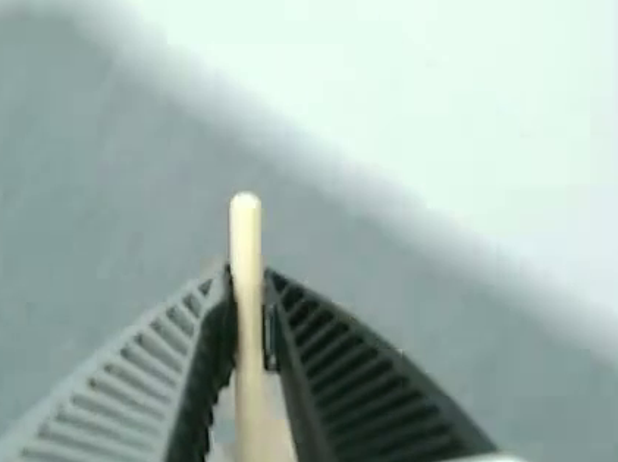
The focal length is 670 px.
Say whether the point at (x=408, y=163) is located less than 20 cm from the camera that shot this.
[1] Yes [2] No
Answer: 2
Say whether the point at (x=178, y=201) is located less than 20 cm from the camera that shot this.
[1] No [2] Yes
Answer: 1
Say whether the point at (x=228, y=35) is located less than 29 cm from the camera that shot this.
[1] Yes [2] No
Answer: 2
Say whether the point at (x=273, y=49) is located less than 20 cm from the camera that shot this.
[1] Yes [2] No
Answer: 2
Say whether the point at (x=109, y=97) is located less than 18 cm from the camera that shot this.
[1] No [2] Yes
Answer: 1
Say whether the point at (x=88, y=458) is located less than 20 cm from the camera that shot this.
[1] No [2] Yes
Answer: 2
